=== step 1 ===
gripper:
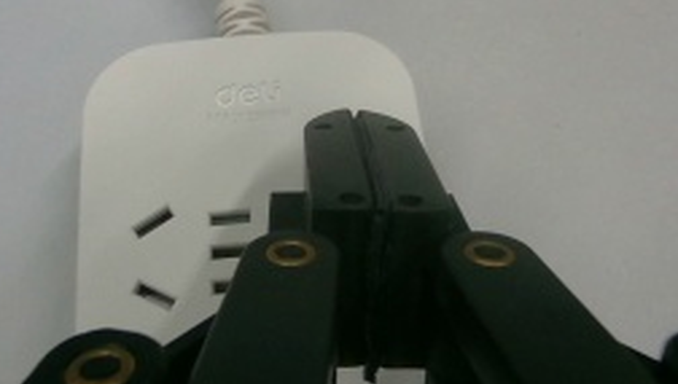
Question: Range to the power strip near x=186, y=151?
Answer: 116 millimeters

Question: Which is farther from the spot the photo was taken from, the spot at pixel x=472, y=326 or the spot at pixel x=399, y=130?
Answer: The spot at pixel x=399, y=130

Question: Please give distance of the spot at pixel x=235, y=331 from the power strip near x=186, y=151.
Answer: 61 millimeters

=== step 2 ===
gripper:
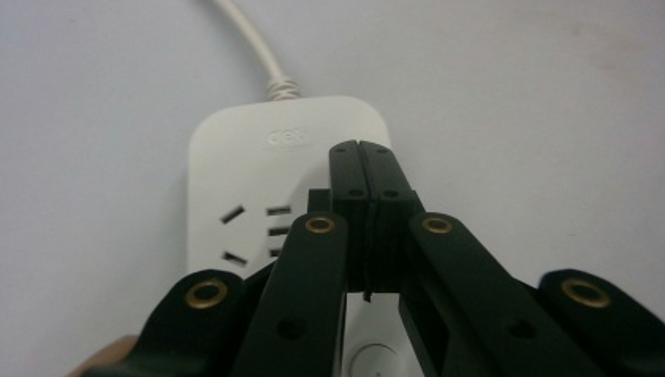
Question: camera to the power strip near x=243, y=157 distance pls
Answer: 116 millimeters

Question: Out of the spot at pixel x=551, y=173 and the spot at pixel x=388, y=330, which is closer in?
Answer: The spot at pixel x=388, y=330

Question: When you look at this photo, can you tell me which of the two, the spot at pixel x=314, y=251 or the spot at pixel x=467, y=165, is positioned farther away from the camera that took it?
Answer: The spot at pixel x=467, y=165

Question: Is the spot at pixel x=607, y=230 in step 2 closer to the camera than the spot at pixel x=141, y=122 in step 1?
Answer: No

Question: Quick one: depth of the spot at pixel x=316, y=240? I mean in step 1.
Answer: 80 millimeters

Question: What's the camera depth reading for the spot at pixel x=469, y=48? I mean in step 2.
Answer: 171 millimeters

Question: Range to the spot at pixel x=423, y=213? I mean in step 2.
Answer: 81 millimeters

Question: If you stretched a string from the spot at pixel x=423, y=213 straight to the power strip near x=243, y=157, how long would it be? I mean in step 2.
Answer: 64 millimeters

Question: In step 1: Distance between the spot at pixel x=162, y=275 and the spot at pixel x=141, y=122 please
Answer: 32 millimeters

